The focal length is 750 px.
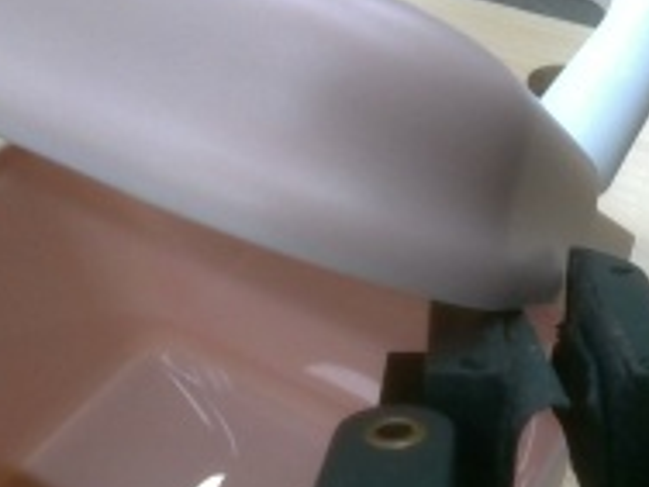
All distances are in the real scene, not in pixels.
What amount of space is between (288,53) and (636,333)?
0.05 metres

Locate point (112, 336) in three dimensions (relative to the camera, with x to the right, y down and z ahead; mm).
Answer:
(-92, 42, 356)

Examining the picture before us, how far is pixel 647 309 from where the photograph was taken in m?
0.08

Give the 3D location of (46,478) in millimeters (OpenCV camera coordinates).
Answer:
(-111, 96, 328)

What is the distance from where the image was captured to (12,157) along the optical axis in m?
0.29

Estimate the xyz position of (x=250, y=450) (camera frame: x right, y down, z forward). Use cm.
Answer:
(-3.0, 8.7, 32.5)

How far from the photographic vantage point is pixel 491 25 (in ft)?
1.81

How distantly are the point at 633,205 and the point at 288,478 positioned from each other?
9.30 inches

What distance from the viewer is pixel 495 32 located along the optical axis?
544mm

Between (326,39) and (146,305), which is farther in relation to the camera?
(146,305)

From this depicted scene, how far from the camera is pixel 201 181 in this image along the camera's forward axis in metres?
0.08

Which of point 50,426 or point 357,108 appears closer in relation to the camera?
point 357,108

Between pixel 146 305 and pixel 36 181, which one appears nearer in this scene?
pixel 36 181

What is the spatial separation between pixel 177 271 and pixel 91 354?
0.05m

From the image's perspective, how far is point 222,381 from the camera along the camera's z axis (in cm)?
35.1

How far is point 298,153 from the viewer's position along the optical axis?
0.08 metres

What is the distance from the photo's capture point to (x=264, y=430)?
1.084 ft

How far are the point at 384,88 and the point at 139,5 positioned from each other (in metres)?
0.03

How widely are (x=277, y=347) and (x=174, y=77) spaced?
264 mm

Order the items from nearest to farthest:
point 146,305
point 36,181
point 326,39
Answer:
1. point 326,39
2. point 36,181
3. point 146,305

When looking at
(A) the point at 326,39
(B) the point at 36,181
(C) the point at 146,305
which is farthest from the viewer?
(C) the point at 146,305

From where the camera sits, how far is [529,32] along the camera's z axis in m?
0.54

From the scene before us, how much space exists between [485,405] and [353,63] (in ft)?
0.12
